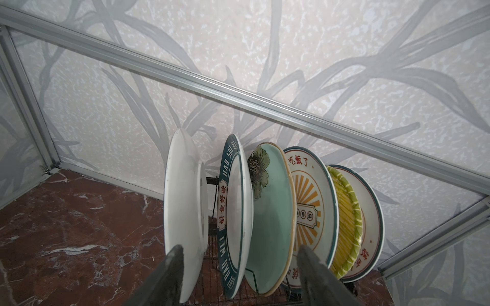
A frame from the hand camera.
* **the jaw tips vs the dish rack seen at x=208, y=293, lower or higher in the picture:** Higher.
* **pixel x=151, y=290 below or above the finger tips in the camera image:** Below.
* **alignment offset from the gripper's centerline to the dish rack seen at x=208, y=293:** Left by 77 millimeters, down by 379 millimeters.
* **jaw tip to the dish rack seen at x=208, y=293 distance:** 421 millimeters.
